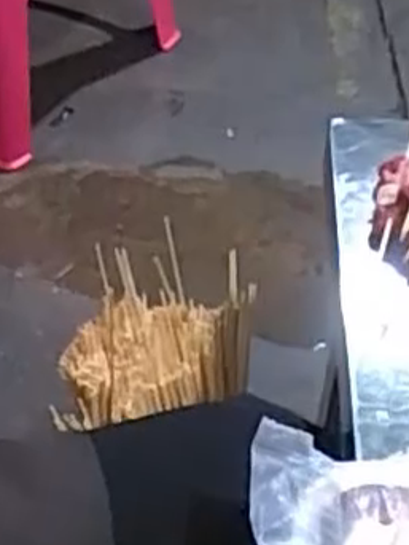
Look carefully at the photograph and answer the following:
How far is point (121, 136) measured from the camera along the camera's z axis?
1.545 m

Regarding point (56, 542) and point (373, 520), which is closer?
point (373, 520)

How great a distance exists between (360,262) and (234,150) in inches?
35.73

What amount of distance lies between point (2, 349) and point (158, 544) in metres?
0.730

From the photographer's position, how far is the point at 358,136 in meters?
0.639

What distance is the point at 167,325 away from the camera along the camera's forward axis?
0.856 m

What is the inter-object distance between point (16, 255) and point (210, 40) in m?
0.575

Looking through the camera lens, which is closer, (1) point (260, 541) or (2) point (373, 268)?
(1) point (260, 541)

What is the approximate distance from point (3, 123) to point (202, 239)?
1.096 ft

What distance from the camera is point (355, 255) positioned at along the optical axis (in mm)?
590

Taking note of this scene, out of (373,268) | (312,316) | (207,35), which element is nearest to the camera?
(373,268)

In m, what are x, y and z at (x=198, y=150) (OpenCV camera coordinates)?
(-0.010, -0.186, 1.499)

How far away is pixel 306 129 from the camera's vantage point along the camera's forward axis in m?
1.457

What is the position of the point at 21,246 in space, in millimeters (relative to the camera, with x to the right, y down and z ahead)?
(-254, -37, 1345)

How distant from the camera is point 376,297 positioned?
59.3cm

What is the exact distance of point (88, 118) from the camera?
5.183 ft

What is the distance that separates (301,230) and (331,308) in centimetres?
12.5

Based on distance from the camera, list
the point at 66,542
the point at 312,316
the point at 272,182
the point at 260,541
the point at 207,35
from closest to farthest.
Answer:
the point at 260,541 → the point at 66,542 → the point at 312,316 → the point at 272,182 → the point at 207,35

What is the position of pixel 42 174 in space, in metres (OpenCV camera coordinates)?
(-0.242, -0.147, 1.450)

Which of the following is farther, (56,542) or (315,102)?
(315,102)

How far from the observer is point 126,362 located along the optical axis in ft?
2.645

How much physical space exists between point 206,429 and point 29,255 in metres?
0.850

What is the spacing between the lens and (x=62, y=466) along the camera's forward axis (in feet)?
1.587
